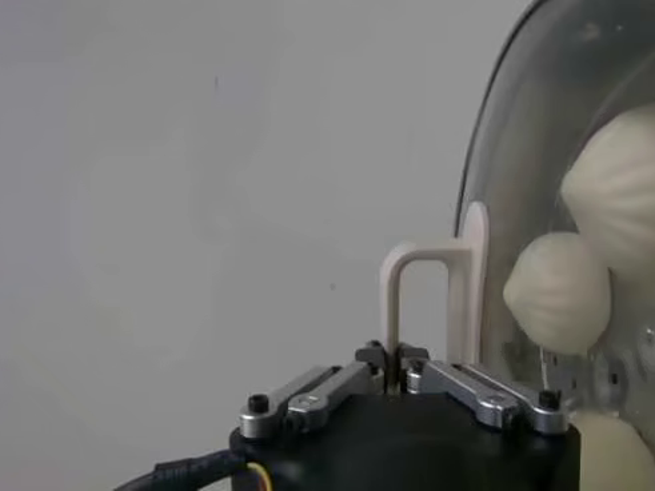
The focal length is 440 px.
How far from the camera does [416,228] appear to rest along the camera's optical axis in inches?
19.95

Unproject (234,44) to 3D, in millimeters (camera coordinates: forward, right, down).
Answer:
(480, -99, -215)

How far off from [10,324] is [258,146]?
1.209ft

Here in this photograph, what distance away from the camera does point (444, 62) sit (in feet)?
1.550

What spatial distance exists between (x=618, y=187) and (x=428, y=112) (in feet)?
1.092

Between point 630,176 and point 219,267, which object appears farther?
point 219,267

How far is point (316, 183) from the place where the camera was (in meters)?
0.501

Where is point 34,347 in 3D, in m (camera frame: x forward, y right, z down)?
(0.558, -0.353, 0.123)

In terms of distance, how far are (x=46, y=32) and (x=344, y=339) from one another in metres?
0.466

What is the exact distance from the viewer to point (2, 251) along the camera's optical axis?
534mm

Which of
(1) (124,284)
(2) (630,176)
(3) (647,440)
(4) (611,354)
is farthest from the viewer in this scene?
(1) (124,284)

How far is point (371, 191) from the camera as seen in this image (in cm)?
50.1

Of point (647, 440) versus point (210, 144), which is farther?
point (210, 144)

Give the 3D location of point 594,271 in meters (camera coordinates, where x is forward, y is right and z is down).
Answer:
(0.240, 0.155, 0.015)

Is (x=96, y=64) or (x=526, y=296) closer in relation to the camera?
(x=526, y=296)

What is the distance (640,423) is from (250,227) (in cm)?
40.9

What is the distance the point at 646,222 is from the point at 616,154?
32 mm

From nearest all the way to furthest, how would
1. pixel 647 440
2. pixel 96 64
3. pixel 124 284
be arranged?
pixel 647 440 → pixel 96 64 → pixel 124 284

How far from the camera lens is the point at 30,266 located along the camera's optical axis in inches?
21.13

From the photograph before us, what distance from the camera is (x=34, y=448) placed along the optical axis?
58.4 cm

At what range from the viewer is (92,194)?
1.703 ft

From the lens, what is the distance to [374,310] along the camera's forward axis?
52.7 centimetres

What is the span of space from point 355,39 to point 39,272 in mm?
450
